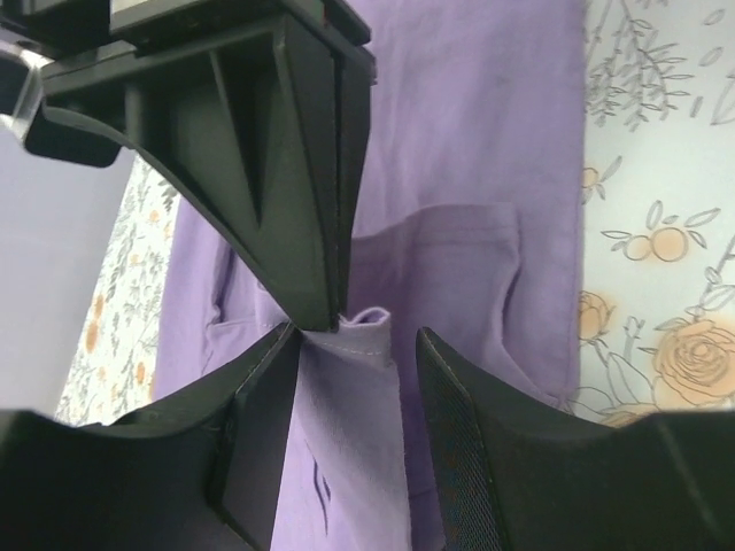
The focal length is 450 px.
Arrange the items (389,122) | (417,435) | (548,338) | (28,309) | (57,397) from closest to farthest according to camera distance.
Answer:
(548,338) → (417,435) → (389,122) → (28,309) → (57,397)

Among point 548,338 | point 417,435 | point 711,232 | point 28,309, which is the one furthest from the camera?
point 28,309

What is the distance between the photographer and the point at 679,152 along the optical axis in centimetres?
16.6

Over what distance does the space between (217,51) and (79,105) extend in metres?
0.063

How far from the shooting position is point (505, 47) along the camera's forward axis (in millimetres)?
221

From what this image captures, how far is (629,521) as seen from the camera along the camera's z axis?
0.037 metres

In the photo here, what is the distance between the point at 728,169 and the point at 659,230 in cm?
2.8

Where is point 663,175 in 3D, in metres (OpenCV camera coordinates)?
(0.115, -0.040, 0.169)

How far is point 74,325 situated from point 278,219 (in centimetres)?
61.3

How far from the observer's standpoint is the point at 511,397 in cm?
8.6

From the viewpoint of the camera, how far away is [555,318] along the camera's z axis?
18.6cm

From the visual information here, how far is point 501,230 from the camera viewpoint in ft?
0.684

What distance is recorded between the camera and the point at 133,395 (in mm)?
450

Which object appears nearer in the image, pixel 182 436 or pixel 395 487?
pixel 182 436

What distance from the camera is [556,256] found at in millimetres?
190

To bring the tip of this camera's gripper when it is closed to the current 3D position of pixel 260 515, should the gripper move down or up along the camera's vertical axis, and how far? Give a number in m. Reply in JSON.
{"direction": "down", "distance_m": 0.033}

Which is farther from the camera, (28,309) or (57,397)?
(57,397)

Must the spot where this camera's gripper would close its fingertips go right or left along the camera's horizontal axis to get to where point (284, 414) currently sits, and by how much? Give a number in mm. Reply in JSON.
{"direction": "left", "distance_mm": 19}

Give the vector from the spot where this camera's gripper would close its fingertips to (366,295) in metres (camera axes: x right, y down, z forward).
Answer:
(0.006, -0.009, 0.106)

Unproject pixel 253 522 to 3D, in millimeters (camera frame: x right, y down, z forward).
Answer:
(-21, 49, 89)

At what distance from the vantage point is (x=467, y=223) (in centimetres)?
22.1

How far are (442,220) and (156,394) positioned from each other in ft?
1.013

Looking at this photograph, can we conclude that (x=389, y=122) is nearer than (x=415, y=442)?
No

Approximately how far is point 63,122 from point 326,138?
93 millimetres

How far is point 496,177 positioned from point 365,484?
0.148 meters

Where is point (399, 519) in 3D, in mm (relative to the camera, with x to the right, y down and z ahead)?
(16, 92, 171)

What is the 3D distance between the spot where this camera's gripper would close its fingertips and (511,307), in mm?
86
